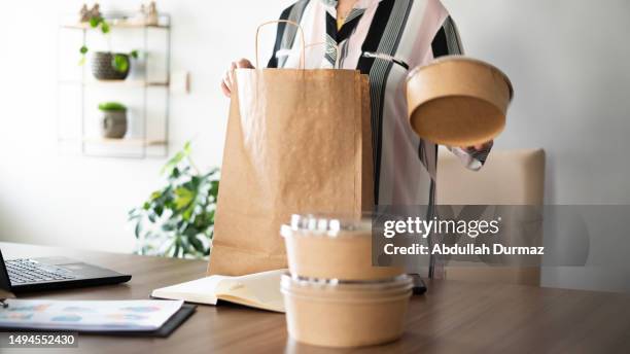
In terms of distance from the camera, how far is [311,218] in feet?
2.51

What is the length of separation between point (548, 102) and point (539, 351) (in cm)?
182

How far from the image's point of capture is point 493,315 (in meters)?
0.96

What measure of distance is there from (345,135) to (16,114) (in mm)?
3210

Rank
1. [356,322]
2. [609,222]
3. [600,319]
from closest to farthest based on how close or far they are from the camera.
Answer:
[356,322]
[600,319]
[609,222]

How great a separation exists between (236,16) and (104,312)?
2.50 metres

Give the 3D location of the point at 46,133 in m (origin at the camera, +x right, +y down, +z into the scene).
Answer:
(-1.36, -0.22, 3.76)

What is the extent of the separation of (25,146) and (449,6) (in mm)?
2350

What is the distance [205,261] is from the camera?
139cm

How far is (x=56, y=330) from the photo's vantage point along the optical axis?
2.59ft

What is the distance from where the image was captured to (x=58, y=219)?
3785 millimetres

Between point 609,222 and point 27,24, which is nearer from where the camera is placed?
point 609,222

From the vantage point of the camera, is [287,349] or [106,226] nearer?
[287,349]

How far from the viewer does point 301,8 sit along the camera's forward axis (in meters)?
1.60

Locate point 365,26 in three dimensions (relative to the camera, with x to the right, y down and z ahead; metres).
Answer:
(0.10, -0.30, 1.50)

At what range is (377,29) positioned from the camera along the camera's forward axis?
149cm

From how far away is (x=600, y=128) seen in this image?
7.85 feet

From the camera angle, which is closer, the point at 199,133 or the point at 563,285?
the point at 563,285

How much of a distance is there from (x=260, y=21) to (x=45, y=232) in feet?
5.38

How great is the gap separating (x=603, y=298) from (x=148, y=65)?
275cm

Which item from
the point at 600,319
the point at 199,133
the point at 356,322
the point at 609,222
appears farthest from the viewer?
the point at 199,133

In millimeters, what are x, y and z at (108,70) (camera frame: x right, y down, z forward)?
(-952, -491, 3432)

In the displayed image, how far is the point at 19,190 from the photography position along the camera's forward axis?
3875mm
